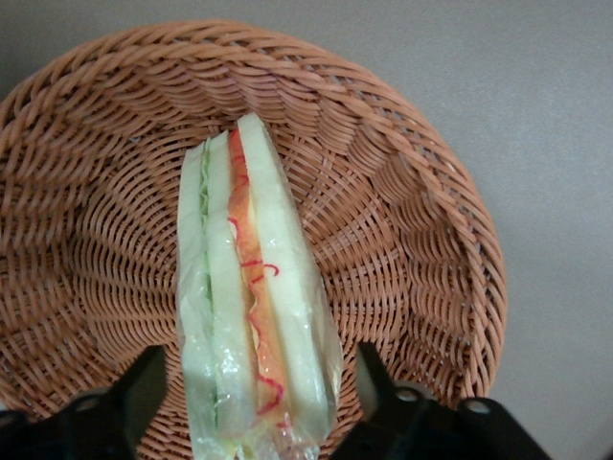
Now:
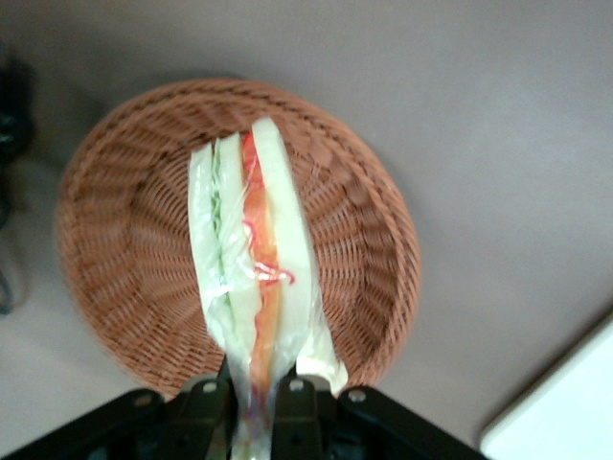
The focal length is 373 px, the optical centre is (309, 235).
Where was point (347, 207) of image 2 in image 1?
[376, 207]
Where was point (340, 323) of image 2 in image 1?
hidden
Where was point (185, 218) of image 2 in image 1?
[146, 250]
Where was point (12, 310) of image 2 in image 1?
out of view
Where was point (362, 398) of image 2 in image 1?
on the gripper
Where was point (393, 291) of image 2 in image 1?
[465, 326]
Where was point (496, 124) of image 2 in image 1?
[582, 65]
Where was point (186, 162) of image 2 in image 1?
[140, 168]
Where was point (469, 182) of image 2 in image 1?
[547, 155]
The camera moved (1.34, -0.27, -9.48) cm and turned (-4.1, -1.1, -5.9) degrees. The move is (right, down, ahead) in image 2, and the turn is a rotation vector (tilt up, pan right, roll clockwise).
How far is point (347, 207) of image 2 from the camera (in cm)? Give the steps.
Match in image 1: (376, 207)
Lens distortion: small
With the camera's turn undone = (376, 207) rotated by (4.1, 1.1, 5.9) degrees = (388, 187)
Disparity in x = 388 - 347 = 41 px
Pixels from centre = 388 - 309 = 79 px
Depth = (focal length · move right - pixels from centre · move ahead) / disparity = (373 · 1.34 - 79 · (-9.48)) / 41 = (499.82 - (-748.92)) / 41 = 1248.74 / 41 = 30.5 cm
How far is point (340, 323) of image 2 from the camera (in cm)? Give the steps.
Match in image 1: hidden, so can't triangulate
Depth ≈ 33.9 cm
